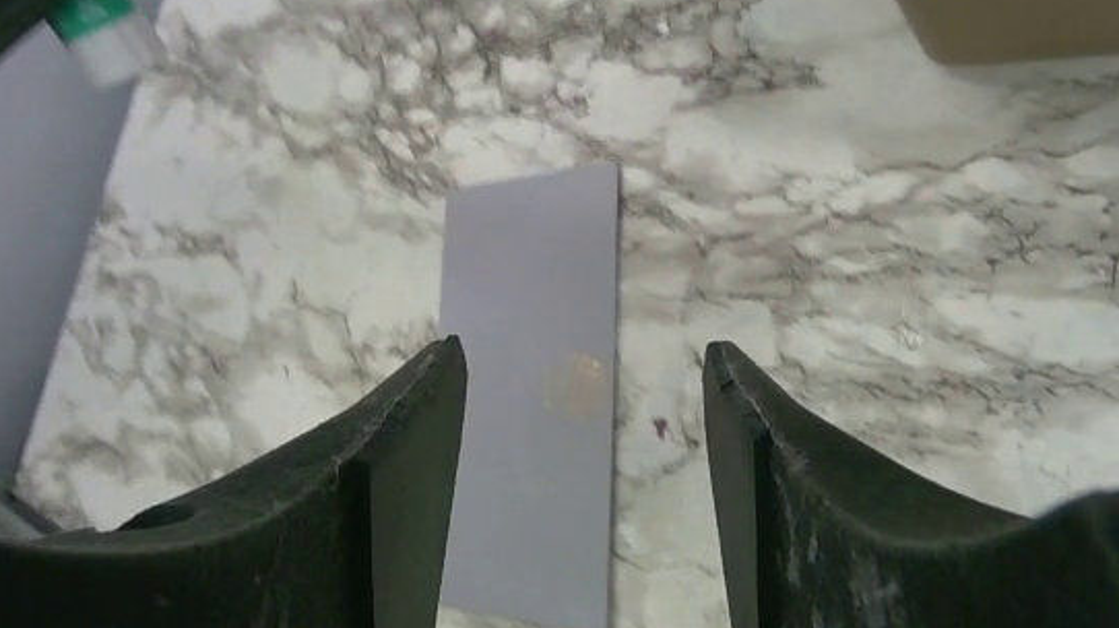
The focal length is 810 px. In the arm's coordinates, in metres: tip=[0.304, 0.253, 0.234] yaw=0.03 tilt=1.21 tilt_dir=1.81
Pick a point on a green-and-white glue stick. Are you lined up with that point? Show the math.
Green-and-white glue stick: at (100, 23)
Going straight down, the gripper lands at: (861, 433)
Offset right in the image ≈ -0.105 m
Offset up in the image ≈ 0.082 m
Image right, in the arm's axes = (cos(yaw), sin(yaw)) = (cos(0.03), sin(0.03)) = (1.000, 0.030)
Image up, in the arm's axes = (-sin(yaw), cos(yaw)) = (-0.030, 1.000)
Move = offset right × image right + offset up × image up = -0.105 × (1.000, 0.030) + 0.082 × (-0.030, 1.000) = (-0.107, 0.079) m
Goal = tip + move = (0.304, 0.253) + (-0.107, 0.079) = (0.197, 0.332) m
Length of the move = √((-0.107)² + 0.079²) = 0.133 m
Lined up (within 0.02 m)? 0.133 ≥ 0.02, so no
